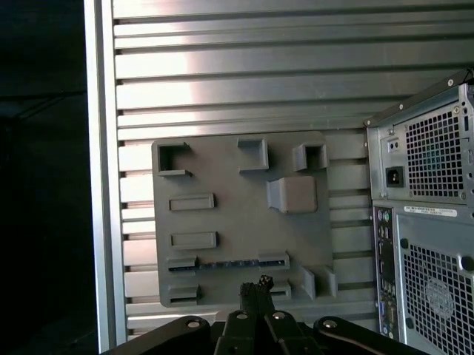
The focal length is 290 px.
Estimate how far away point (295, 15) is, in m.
0.383
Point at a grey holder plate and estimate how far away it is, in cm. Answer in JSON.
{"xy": [230, 221], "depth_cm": 36.6}
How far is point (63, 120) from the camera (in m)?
1.181
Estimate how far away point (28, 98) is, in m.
1.166
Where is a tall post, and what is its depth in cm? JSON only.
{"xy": [292, 193], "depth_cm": 22.9}
